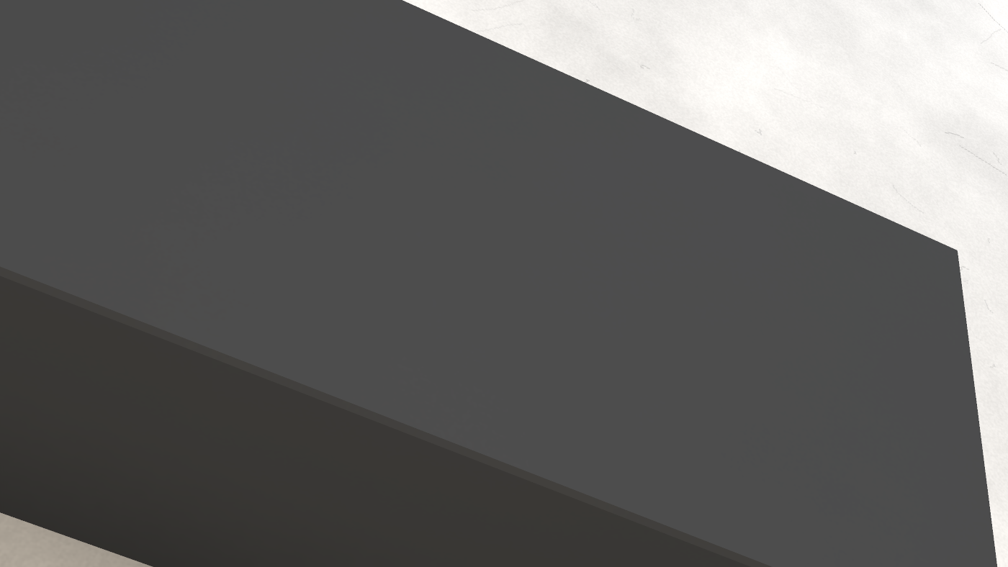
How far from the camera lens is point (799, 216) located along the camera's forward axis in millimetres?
236

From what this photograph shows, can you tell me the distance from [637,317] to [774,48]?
8.56 inches

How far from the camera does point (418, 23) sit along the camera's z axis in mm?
227

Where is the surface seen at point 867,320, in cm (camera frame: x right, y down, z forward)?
(6.6, 0.7, 22.5)

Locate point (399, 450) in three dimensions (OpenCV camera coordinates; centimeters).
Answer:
(-1.5, 2.3, 17.4)

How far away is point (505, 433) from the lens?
0.580 ft

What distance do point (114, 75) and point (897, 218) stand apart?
0.804 feet

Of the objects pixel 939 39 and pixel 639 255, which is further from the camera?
pixel 939 39

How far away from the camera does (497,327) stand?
18.9cm

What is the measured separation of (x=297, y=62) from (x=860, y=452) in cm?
11.3

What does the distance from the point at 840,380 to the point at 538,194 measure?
6.0 cm

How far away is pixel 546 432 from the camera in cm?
18.0

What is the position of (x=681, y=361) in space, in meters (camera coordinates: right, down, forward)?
(0.028, 0.013, 0.199)

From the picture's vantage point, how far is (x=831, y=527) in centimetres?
19.0

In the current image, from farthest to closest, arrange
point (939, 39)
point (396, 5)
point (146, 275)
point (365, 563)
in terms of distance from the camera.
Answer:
point (939, 39) > point (396, 5) > point (365, 563) > point (146, 275)

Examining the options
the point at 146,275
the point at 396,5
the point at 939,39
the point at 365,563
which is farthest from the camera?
the point at 939,39

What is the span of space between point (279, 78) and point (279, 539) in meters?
0.07

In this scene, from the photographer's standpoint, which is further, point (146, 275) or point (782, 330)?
point (782, 330)

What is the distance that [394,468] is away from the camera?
0.582 ft

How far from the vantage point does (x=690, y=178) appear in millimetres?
230

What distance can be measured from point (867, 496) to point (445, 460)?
0.07 meters

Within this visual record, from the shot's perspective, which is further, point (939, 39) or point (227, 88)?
point (939, 39)

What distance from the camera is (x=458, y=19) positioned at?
0.34 m
